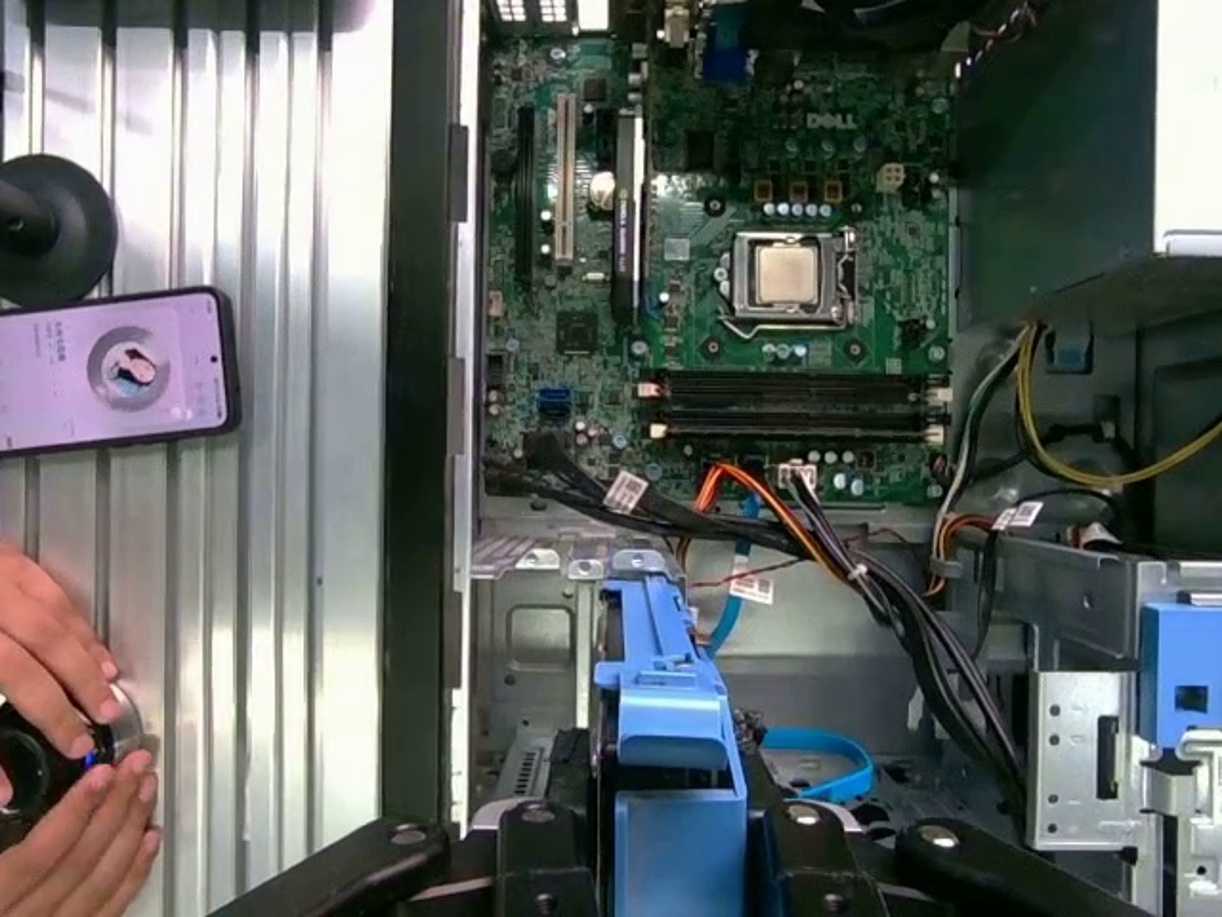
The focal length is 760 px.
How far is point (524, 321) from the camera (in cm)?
39.6
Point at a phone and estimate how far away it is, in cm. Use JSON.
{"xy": [125, 371], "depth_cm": 40.1}
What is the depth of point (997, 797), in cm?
29.5
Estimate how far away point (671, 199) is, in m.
0.397
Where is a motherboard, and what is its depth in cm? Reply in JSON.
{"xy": [718, 230], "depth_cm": 39.6}
